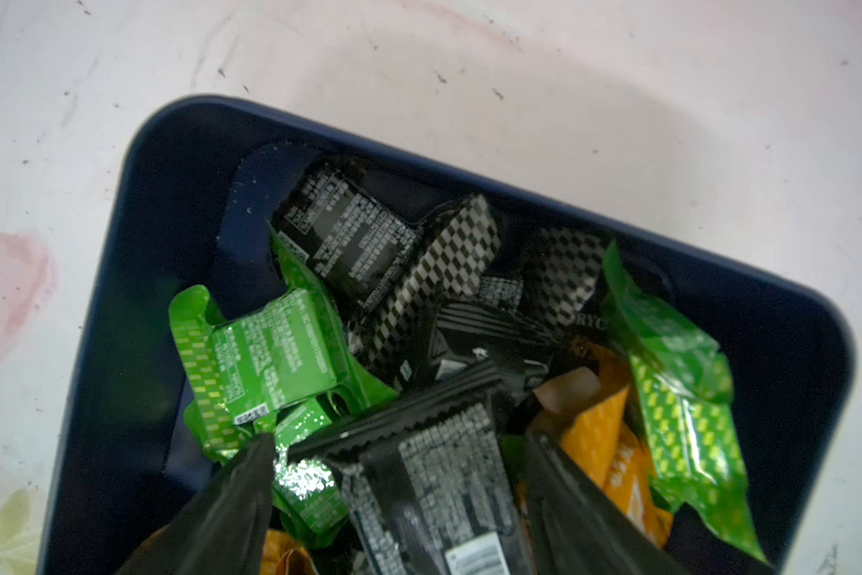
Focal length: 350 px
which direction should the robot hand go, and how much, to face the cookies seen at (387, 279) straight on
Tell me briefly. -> Move 0.4 centimetres to the left and 3.0 centimetres up.
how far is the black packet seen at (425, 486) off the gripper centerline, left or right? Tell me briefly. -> 0.7 centimetres to the right.
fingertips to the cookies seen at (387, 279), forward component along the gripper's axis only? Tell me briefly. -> Still 3.6 centimetres.
